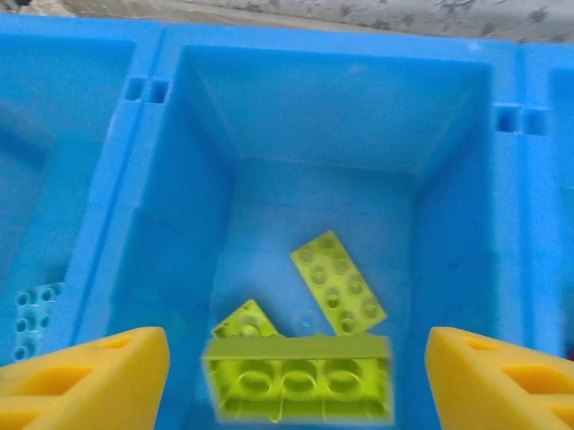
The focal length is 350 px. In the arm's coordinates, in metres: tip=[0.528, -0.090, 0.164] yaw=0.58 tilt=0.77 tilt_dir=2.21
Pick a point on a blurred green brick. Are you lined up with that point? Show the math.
Blurred green brick: pixel (299, 382)
Going straight down, the gripper lands at: (299, 345)
Offset right in the picture: about 0.000 m
Offset up in the picture: about -0.011 m
Picture right, in the arm's axes = (cos(yaw), sin(yaw)) = (cos(0.58), sin(0.58)) = (0.836, 0.548)
Picture up, in the arm's axes = (-sin(yaw), cos(yaw)) = (-0.548, 0.836)
Move = offset right * picture right + offset up * picture up = 0.000 * (0.836, 0.548) + (-0.011) * (-0.548, 0.836) = (0.006, -0.009) m
New position = tip + move = (0.528, -0.090) + (0.006, -0.009) = (0.534, -0.099) m
Distance to move = sqrt(0.006^2 + (-0.009)^2) = 0.011 m
Lined up (within 0.02 m)? 0.011 < 0.02, so yes
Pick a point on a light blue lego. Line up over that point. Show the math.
Light blue lego: pixel (31, 313)
Going straight down, the gripper lands at: (299, 345)
Offset right in the picture: about -0.174 m
Offset up in the picture: about 0.015 m
Picture right, in the arm's axes = (cos(yaw), sin(yaw)) = (cos(0.58), sin(0.58)) = (0.836, 0.548)
Picture up, in the arm's axes = (-sin(yaw), cos(yaw)) = (-0.548, 0.836)
Move = offset right * picture right + offset up * picture up = -0.174 * (0.836, 0.548) + 0.015 * (-0.548, 0.836) = (-0.154, -0.083) m
New position = tip + move = (0.528, -0.090) + (-0.154, -0.083) = (0.374, -0.173) m
Distance to move = sqrt((-0.154)^2 + (-0.083)^2) = 0.175 m
Lined up already (within 0.02 m)? 0.175 >= 0.02, so no
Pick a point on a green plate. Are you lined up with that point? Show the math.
Green plate: pixel (338, 282)
Going straight down, the gripper lands at: (299, 345)
Offset right in the picture: about 0.019 m
Offset up in the picture: about 0.034 m
Picture right, in the arm's axes = (cos(yaw), sin(yaw)) = (cos(0.58), sin(0.58)) = (0.836, 0.548)
Picture up, in the arm's axes = (-sin(yaw), cos(yaw)) = (-0.548, 0.836)
Move = offset right * picture right + offset up * picture up = 0.019 * (0.836, 0.548) + 0.034 * (-0.548, 0.836) = (-0.003, 0.039) m
New position = tip + move = (0.528, -0.090) + (-0.003, 0.039) = (0.525, -0.051) m
Distance to move = sqrt((-0.003)^2 + 0.039^2) = 0.039 m
Lined up (within 0.02 m)? 0.039 >= 0.02, so no
